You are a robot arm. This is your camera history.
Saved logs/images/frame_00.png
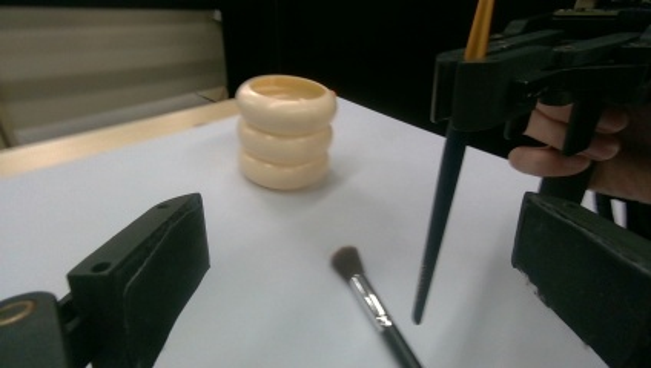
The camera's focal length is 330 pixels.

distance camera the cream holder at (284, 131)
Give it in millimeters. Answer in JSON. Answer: {"value_mm": 317}
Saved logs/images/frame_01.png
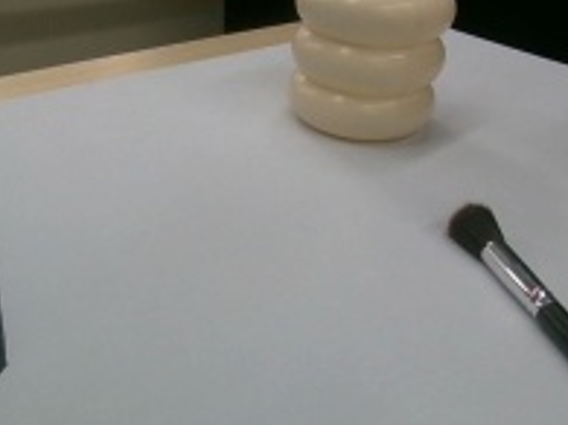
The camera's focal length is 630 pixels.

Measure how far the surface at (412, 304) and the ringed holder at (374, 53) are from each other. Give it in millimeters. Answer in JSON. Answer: {"value_mm": 176}
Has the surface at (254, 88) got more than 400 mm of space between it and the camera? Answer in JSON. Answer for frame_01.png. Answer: {"value": true}
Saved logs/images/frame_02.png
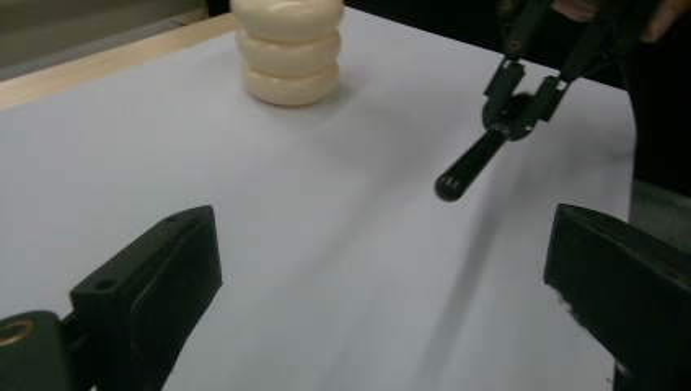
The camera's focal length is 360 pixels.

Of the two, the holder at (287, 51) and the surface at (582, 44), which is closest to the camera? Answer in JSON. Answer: {"value": "surface at (582, 44)"}
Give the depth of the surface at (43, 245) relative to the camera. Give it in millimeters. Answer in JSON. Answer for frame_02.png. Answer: {"value_mm": 223}
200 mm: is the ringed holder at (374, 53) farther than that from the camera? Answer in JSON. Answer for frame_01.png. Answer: {"value": true}
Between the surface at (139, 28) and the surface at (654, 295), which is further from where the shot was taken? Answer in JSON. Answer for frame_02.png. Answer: {"value": "surface at (139, 28)"}
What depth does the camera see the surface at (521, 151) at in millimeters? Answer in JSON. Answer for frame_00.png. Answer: {"value_mm": 200}
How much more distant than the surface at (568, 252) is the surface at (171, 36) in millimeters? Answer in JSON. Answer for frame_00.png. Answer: {"value_mm": 1415}
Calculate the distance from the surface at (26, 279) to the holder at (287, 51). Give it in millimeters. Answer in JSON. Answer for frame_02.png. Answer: {"value_mm": 251}
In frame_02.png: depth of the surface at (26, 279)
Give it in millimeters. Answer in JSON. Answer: {"value_mm": 206}
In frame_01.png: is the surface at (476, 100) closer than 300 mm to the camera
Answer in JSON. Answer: {"value": false}
